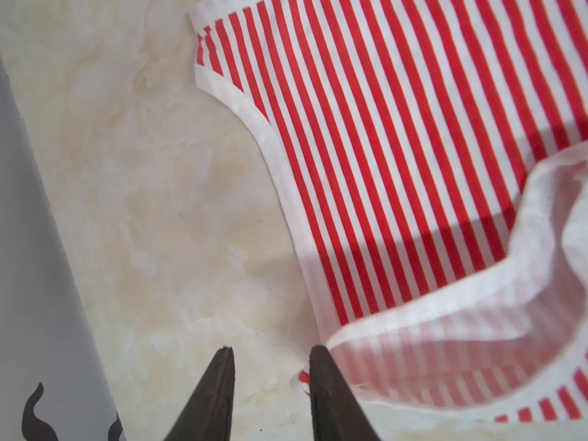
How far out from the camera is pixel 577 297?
0.437 feet

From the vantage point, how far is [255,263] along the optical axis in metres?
0.178

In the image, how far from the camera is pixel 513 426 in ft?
0.502

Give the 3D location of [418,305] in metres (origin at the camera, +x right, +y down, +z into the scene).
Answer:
(0.065, 0.042, 0.154)

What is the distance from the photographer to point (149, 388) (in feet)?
0.675

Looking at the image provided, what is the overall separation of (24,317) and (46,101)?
179 millimetres

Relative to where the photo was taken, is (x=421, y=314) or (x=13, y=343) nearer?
(x=421, y=314)

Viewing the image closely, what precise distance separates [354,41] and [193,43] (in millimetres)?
106

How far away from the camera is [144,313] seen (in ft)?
0.663

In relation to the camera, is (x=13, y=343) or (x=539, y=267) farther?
(x=13, y=343)

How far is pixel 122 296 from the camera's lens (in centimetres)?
20.6

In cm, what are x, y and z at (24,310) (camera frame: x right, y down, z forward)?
(-24.1, 7.5, 22.1)

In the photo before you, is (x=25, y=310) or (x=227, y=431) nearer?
(x=227, y=431)

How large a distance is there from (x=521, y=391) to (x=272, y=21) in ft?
0.709

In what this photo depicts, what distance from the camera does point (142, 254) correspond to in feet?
0.651

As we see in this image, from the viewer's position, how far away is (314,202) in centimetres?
16.6

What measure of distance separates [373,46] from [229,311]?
0.574 ft

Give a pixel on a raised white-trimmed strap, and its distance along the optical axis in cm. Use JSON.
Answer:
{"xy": [465, 298], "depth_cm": 14.9}
